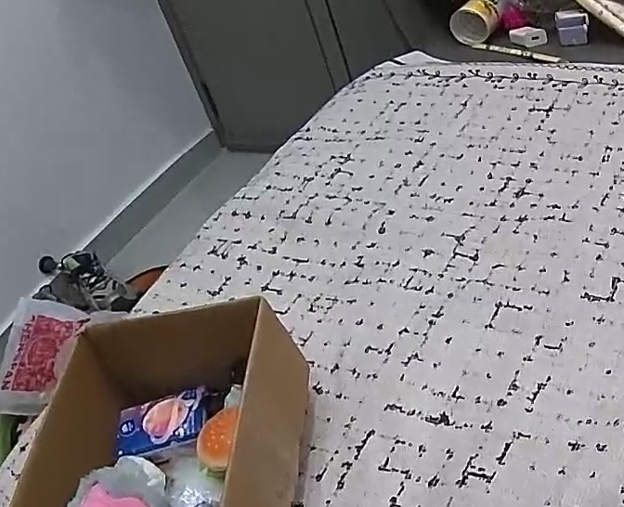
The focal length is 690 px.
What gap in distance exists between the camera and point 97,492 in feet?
1.311

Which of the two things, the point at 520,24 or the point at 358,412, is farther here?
the point at 520,24

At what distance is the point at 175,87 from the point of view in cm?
184.7

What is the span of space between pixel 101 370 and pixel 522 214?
0.368 m

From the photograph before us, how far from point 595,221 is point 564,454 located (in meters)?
0.233

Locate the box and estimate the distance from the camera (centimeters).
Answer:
(266, 411), 40.6 centimeters

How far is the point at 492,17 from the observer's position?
3.222ft

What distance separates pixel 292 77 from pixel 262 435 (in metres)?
1.430

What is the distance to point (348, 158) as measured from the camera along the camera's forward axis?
0.739m

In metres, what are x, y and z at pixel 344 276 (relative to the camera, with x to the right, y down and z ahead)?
(0.028, 0.019, 0.589)

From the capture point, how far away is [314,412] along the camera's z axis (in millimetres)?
488

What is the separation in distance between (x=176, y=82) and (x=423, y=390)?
61.48 inches

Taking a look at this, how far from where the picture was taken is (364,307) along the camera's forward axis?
54.5cm

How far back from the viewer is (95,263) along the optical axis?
4.906 feet

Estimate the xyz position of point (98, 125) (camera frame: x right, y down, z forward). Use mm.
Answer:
(-528, -331, 1664)

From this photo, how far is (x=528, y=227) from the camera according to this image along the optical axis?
1.823 feet

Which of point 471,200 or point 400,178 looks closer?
point 471,200

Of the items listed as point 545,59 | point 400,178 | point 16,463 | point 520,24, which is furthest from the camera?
point 520,24
